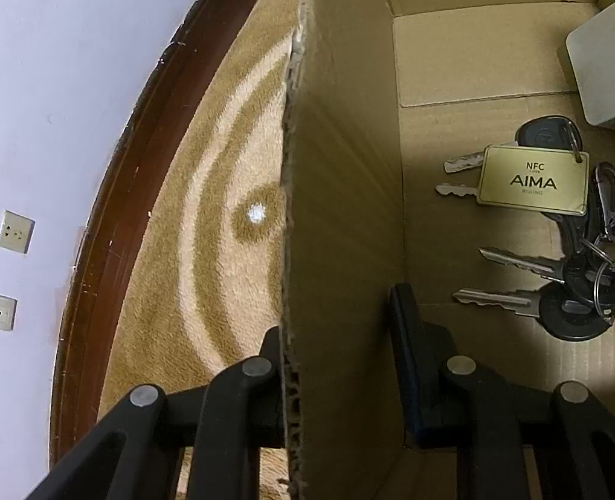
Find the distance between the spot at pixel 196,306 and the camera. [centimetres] 22.7cm
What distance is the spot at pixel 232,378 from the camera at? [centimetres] 7.9cm
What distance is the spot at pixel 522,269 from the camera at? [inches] 5.5in
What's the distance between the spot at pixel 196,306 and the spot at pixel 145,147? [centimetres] 88.6cm
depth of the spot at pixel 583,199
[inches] 4.8in
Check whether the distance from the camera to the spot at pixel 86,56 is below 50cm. nope
